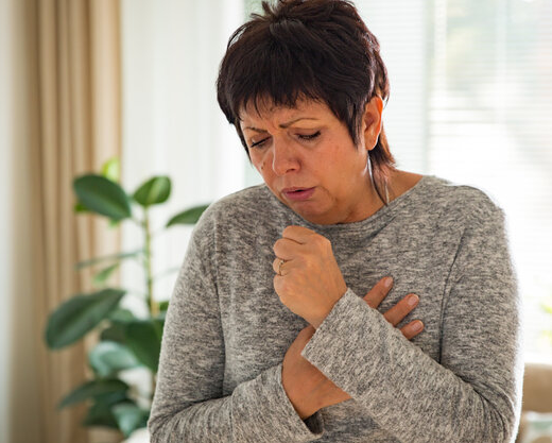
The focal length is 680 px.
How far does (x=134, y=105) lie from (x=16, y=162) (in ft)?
1.59

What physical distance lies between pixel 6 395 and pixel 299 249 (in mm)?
1972

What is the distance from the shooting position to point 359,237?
3.58 feet

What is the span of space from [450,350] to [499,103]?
5.65 ft

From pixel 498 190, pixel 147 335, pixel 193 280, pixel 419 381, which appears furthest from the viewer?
pixel 498 190

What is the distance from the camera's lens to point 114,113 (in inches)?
106

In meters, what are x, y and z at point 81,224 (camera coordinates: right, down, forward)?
(-0.76, 0.01, 2.71)

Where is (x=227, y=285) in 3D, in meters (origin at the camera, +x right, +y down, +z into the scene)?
(-0.08, 0.10, 1.08)

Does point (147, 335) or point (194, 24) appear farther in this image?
point (194, 24)

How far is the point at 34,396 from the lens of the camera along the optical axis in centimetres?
273

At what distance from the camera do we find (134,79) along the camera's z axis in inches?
105

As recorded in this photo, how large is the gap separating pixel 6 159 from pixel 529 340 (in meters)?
2.04

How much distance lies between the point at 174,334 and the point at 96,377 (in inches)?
66.2

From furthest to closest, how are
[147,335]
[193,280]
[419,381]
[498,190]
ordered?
[498,190], [147,335], [193,280], [419,381]

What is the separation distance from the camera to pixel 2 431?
2.50m

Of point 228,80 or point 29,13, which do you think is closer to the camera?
point 228,80

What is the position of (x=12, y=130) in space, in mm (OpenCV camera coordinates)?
(-971, -336, 2539)

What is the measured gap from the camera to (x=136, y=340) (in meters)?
2.02

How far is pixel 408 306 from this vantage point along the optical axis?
995 mm

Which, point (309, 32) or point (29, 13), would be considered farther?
point (29, 13)

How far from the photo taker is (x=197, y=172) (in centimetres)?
266

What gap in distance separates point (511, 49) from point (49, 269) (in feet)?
6.31

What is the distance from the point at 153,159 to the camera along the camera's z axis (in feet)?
8.80
